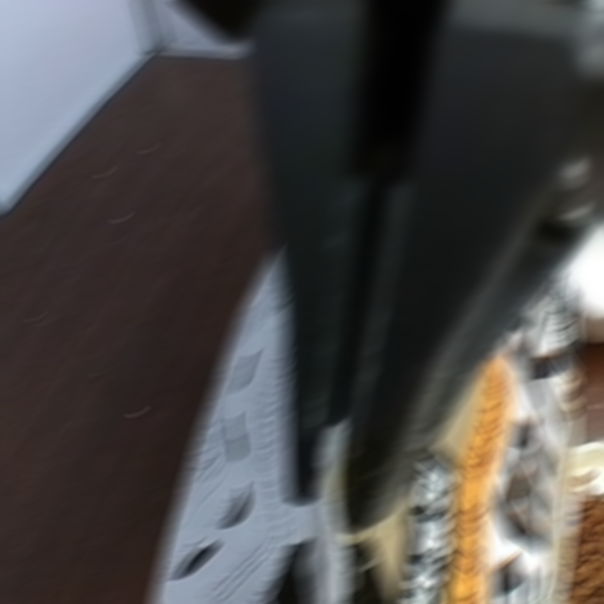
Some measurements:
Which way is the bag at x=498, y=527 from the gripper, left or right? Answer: right
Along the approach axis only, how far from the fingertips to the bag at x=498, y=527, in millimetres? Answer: about 43 mm
